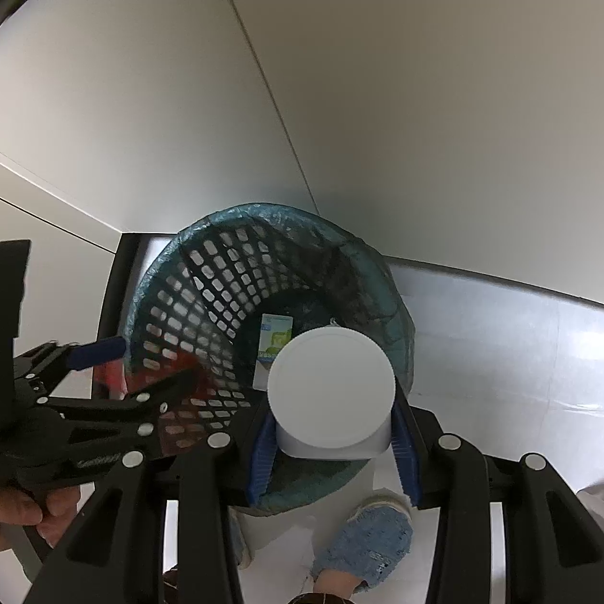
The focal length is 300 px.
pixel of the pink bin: No pink bin in view
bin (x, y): [195, 307]
